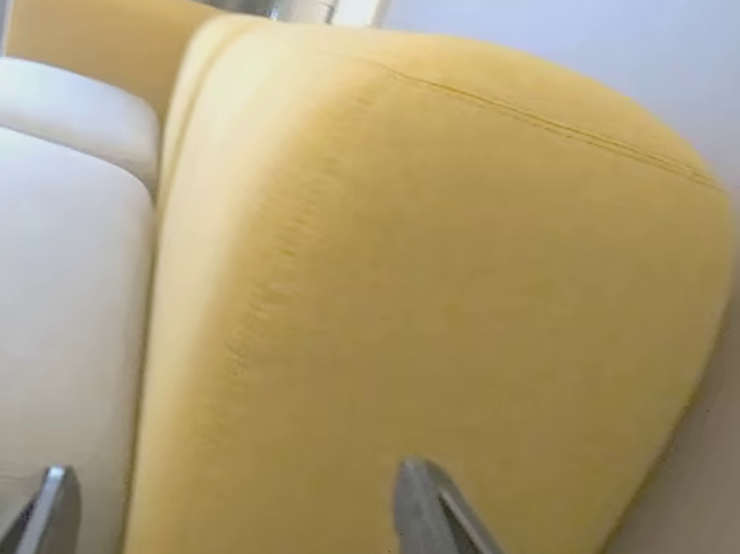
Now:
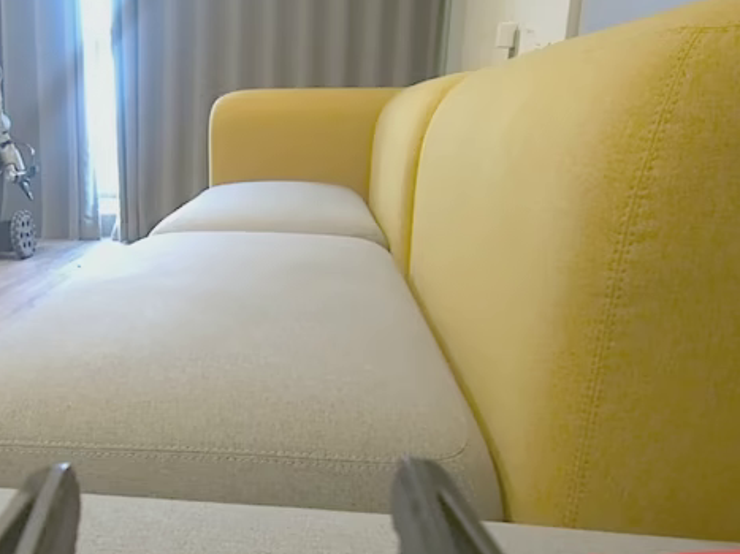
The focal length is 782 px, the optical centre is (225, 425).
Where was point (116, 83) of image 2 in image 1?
out of view
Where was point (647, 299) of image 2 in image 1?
[270, 368]
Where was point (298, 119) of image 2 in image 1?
[110, 10]
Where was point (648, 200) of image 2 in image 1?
[292, 258]
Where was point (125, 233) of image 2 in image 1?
out of view
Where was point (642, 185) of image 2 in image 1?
[289, 239]
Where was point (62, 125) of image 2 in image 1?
out of view
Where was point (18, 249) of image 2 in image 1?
out of view
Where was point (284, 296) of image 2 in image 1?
out of view
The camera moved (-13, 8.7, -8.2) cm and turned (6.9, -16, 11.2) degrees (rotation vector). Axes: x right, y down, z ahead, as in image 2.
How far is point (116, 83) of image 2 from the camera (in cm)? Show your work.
Match in image 1: out of view, so can't triangulate
Depth ≈ 360.9 cm
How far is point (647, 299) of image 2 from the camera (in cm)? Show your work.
Match in image 1: (270, 368)
Lens distortion: small
Corrected for the turn = (270, 368) rotated by (-6.9, 16, -11.2) degrees = (494, 431)
Shift in x = 494 − 647 = -153 px
Pixels from centre = 494 − 225 = 269 px
Depth = (focal length × move right − pixels from centre × move ahead) / shift = (782 × (-13) − 269 × (-8.2)) / (-153) = (-10166 − (-2205.8)) / (-153) = -7960.2 / (-153) = 52.0 cm
